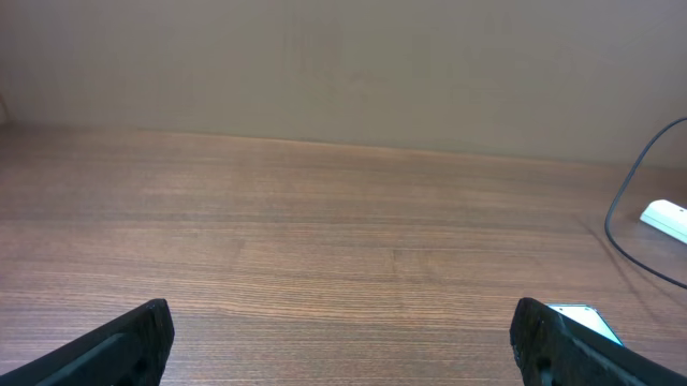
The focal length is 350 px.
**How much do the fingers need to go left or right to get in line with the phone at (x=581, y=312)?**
22.9 cm right or so.

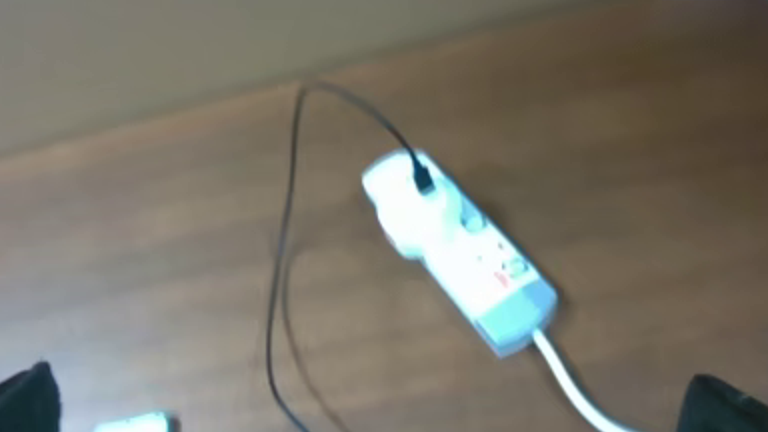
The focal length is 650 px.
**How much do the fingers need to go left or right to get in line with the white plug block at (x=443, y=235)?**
6.0 cm right or so.

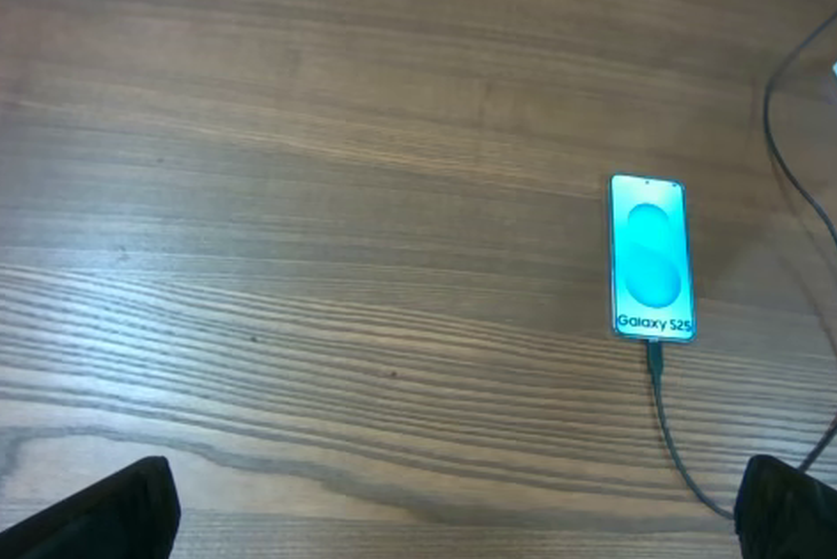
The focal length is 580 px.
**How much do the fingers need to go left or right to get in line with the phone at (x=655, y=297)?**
16.1 cm right or so.

